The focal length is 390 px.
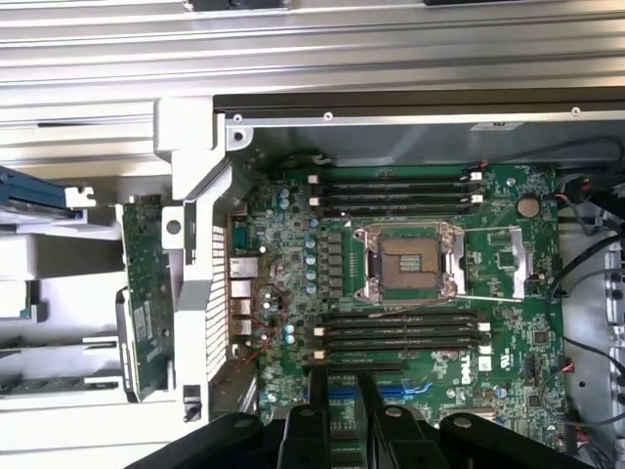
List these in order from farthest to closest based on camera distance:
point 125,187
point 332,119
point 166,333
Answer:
point 125,187
point 166,333
point 332,119

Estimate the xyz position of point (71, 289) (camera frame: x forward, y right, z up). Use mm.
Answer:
(369, -232, -49)

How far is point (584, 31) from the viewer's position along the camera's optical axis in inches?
14.91

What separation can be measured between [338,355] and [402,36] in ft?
1.050

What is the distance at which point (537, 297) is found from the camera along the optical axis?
1.171 feet

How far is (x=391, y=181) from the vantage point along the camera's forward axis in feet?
1.183

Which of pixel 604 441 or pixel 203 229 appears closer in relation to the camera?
pixel 203 229

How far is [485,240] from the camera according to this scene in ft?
1.181

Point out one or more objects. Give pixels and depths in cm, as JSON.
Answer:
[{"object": "ram", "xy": [146, 284], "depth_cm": 31.3}]

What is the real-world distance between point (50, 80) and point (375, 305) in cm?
39.6

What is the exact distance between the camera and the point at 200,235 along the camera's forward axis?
0.224 metres

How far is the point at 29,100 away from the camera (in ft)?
1.270

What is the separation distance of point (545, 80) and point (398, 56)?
14.7cm

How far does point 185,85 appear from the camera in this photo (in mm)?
386

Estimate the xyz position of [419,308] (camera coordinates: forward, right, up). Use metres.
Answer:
(0.356, 0.100, -0.064)

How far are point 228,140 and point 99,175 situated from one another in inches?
9.35

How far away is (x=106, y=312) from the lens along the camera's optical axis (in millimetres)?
368

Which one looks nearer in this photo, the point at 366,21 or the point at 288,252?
the point at 288,252
